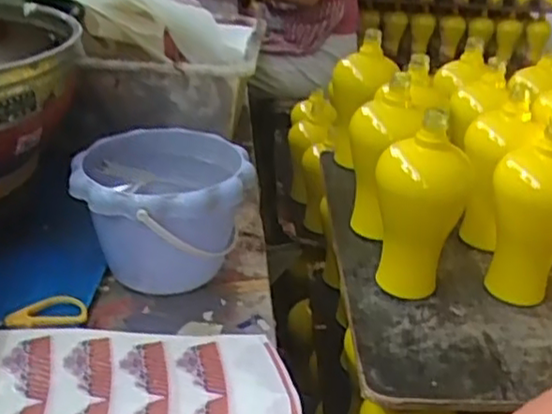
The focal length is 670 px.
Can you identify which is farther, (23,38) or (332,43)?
(332,43)

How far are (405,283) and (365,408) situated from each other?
235 millimetres

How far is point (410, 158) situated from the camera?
0.691m

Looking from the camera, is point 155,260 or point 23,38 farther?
point 23,38

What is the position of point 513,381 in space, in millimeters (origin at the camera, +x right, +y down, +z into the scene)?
(233, 172, 652)

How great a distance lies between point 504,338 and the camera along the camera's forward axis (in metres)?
0.702

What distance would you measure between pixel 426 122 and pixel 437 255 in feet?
0.649

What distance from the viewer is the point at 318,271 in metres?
1.313

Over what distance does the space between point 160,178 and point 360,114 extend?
295mm

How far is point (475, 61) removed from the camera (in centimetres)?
111.9

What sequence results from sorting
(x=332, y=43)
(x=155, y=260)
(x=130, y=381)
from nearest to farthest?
(x=130, y=381)
(x=155, y=260)
(x=332, y=43)

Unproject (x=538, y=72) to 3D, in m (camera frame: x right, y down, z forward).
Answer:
(0.418, -0.215, 1.056)

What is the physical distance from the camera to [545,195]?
69.5cm

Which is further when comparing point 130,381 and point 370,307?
point 370,307

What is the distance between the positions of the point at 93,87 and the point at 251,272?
0.309 meters

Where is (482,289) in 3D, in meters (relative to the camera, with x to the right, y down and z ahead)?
(0.250, 0.101, 0.805)

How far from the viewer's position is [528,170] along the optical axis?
2.316 feet

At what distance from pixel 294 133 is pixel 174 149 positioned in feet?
2.775

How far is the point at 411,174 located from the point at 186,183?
23.0 cm

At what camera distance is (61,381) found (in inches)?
20.06

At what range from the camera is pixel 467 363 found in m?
0.668

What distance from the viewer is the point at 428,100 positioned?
969 millimetres

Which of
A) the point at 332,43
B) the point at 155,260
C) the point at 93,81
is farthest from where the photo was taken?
the point at 332,43
